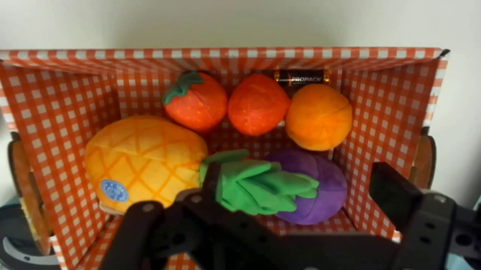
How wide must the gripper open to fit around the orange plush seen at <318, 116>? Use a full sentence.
Measured across, the orange plush seen at <318, 116> comes to 0.054 m.
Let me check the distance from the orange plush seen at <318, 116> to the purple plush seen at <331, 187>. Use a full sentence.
distance from the orange plush seen at <318, 116> to the purple plush seen at <331, 187> is roughly 0.061 m
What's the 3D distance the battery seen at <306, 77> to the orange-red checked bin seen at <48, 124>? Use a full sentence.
The battery seen at <306, 77> and the orange-red checked bin seen at <48, 124> are 0.202 m apart.
